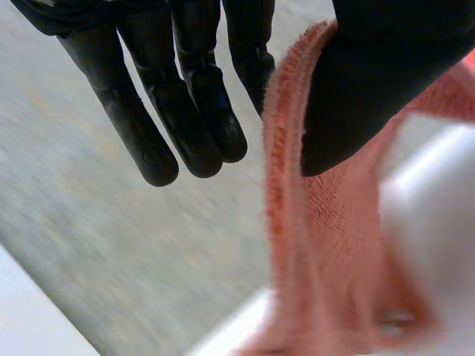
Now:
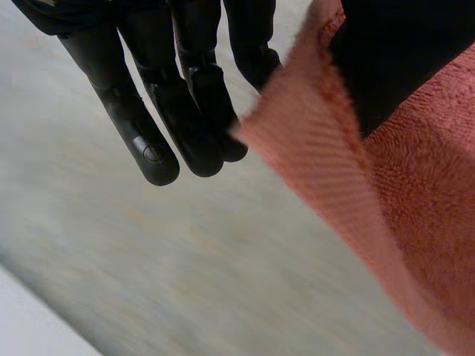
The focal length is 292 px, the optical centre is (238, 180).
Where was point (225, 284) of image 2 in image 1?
[112, 189]
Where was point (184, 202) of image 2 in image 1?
[95, 105]
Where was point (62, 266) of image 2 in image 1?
out of view
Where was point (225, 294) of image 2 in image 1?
[109, 197]
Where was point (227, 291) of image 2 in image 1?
[112, 195]
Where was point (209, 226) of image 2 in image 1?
[112, 135]
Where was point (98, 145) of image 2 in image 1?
[16, 15]
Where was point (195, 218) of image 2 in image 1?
[101, 123]
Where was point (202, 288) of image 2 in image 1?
[90, 187]
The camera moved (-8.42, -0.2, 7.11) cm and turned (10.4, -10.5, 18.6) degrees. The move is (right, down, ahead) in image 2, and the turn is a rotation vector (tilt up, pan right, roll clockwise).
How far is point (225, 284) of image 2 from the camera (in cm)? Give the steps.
Match in image 1: (112, 189)
Lens distortion: small
Without the rotation = (112, 189) rotated by (-10.4, 10.5, -18.6) degrees = (185, 271)
Parallax in x = 185 − 225 = -40 px
Pixels from centre = 185 − 238 = -53 px
Depth = (focal length × move right − pixels from centre × move ahead) / parallax = (292 × (-8.42) − (-53) × 7.11) / (-40) = (-2458.64 − (-376.83)) / (-40) = -2081.81 / (-40) = 52.0 cm
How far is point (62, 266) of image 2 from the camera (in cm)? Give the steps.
Match in image 1: out of view, so can't triangulate
Depth by eye ≈ 52.3 cm
